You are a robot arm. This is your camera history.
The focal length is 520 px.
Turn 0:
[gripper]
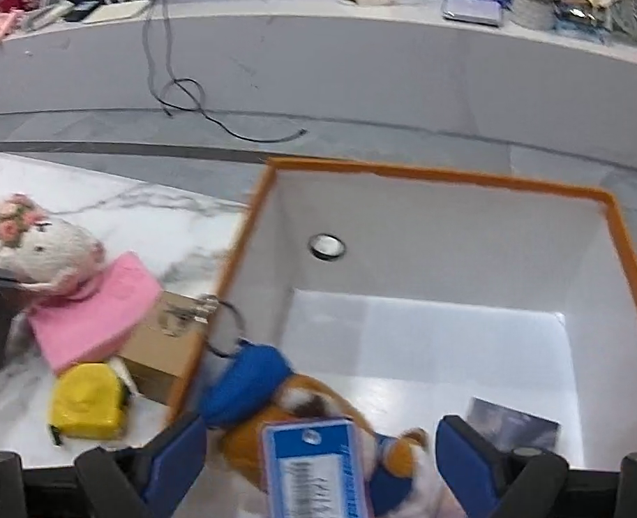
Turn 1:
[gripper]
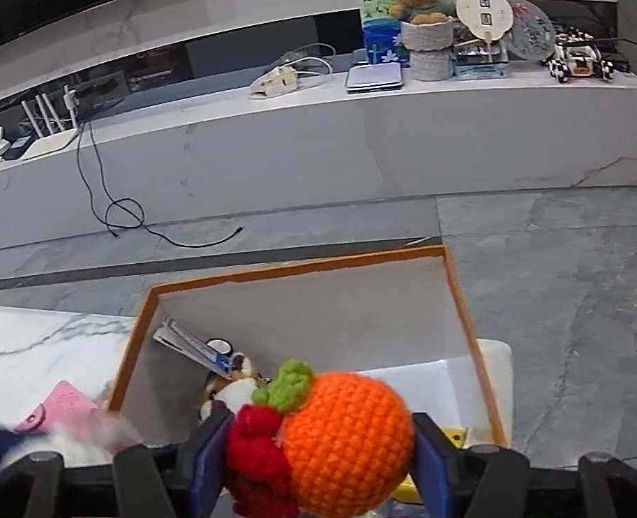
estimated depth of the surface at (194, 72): 150.8 centimetres
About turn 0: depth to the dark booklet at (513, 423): 26.8 centimetres
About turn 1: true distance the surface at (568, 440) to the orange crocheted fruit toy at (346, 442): 76.8 centimetres
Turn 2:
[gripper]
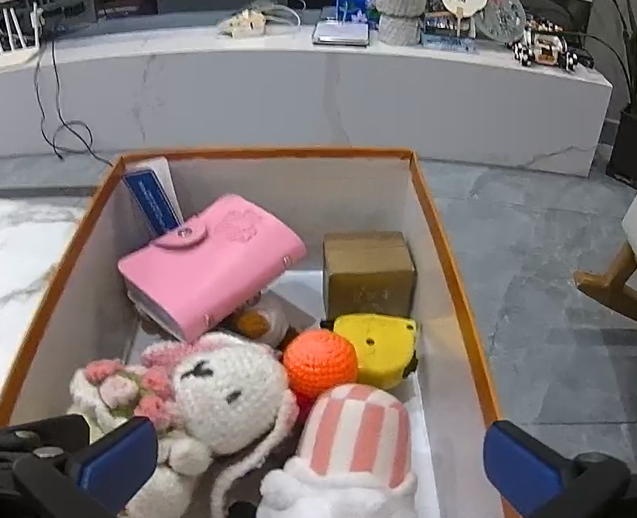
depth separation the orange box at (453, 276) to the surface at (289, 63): 98.5 centimetres
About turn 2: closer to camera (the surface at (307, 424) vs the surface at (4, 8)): the surface at (307, 424)
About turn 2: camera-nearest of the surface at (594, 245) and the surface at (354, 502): the surface at (354, 502)
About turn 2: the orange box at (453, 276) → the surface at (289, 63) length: 111.1 centimetres
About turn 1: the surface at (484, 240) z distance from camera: 116.4 centimetres
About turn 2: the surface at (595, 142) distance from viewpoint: 128.4 centimetres
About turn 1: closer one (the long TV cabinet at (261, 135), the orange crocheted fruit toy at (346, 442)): the orange crocheted fruit toy
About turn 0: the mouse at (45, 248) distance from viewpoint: 34.5 centimetres
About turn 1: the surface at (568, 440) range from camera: 71.8 centimetres
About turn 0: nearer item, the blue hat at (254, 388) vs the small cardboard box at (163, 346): the blue hat
